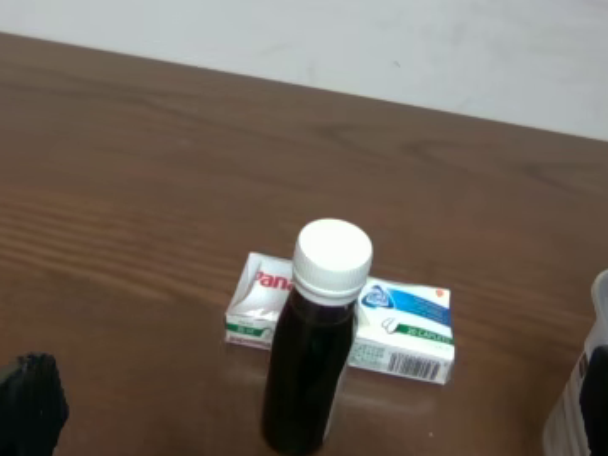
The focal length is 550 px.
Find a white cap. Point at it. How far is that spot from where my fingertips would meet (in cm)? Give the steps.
Where the fingertips would meet: at (302, 378), depth: about 9.5 cm
White cap: at (333, 250), depth: about 20.9 cm
Ahead = object depth - fingertip depth = 20.9 - 9.5 = 11.4 cm
Right of the fingertips: about 1.1 cm
Down from the fingertips: about -0.8 cm
Distance = sqrt(ahead^2 + right^2 + down^2) = sqrt(11.4^2 + 1.1^2 + (-0.8)^2) = 11.5 cm
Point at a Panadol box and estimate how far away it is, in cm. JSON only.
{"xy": [404, 343], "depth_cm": 28.1}
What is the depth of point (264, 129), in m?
0.521
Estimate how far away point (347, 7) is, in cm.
57.2
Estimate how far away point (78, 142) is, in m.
0.460
